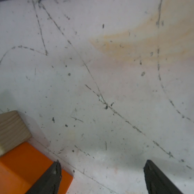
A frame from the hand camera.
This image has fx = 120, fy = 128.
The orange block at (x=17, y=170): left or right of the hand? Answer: Left.
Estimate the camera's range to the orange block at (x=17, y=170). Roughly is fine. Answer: ~91 mm.
